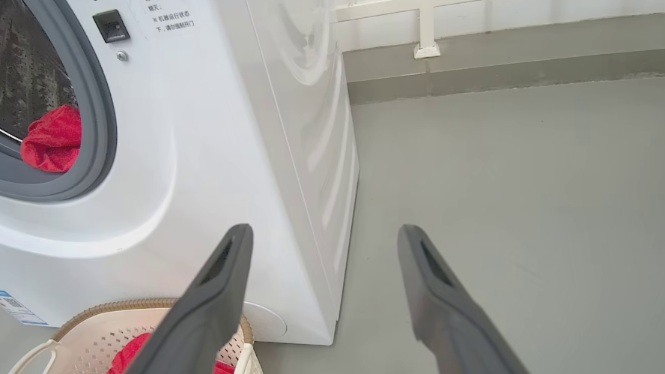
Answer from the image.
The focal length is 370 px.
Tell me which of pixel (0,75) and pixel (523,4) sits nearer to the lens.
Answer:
pixel (0,75)
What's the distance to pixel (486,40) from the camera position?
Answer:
approximately 1229 millimetres
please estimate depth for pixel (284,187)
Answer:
approximately 364 millimetres
